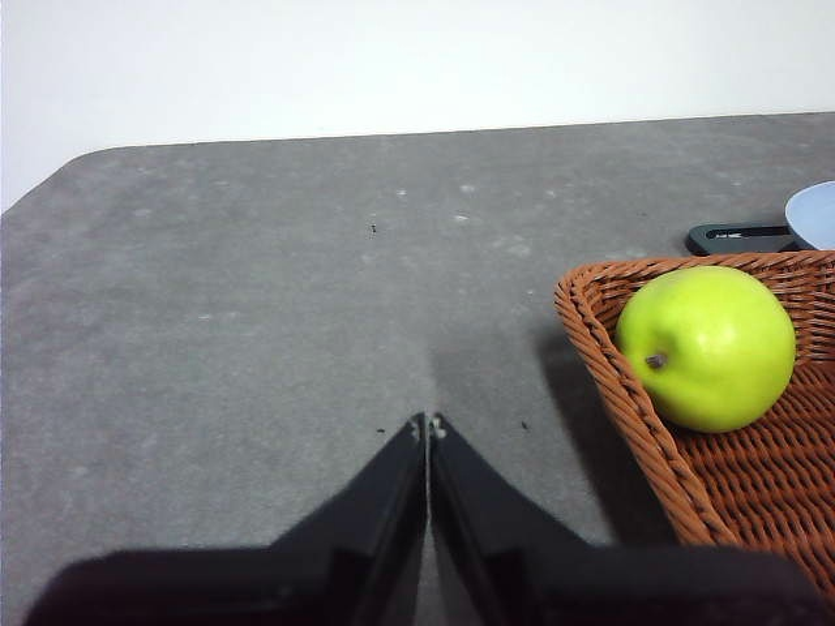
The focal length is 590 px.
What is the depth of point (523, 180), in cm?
59.7
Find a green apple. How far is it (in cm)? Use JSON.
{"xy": [705, 347], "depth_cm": 23.6}
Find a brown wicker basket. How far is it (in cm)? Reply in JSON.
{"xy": [744, 484], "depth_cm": 25.2}
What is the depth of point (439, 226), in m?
0.509
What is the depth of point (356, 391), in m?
0.329
